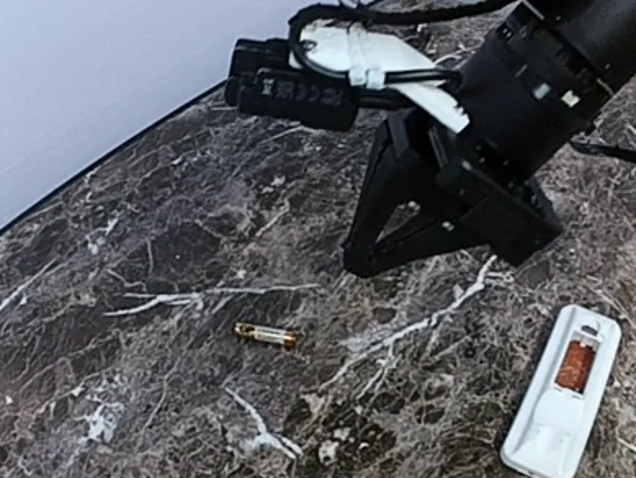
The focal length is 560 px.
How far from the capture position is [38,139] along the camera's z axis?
1.676 feet

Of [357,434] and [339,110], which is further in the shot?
[357,434]

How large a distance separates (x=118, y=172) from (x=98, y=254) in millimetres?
106

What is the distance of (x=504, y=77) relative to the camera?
207 millimetres

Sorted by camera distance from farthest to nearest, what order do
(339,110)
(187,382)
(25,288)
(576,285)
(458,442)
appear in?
(25,288), (576,285), (187,382), (458,442), (339,110)

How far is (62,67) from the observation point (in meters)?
0.495

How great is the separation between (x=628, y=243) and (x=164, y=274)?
39.1 cm

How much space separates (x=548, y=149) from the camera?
21.6cm

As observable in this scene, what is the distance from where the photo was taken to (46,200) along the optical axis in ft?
1.734

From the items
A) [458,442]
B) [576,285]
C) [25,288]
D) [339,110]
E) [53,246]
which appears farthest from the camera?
[53,246]

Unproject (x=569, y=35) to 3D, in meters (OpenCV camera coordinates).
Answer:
(0.094, -0.078, 0.188)

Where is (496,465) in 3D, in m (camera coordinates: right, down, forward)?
(0.109, 0.142, 0.318)

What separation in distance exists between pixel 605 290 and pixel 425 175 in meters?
0.257

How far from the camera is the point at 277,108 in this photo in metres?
0.211

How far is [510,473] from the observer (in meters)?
0.313

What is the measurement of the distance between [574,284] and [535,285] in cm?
3.4

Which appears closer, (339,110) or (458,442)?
(339,110)

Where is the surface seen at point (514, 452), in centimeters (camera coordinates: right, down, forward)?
(11.6, 12.9, 30.7)

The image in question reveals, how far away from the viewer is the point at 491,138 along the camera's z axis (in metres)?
0.216

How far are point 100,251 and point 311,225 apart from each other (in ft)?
0.610

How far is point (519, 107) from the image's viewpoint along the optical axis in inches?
8.14

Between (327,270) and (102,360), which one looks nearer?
(102,360)

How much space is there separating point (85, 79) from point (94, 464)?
369 millimetres
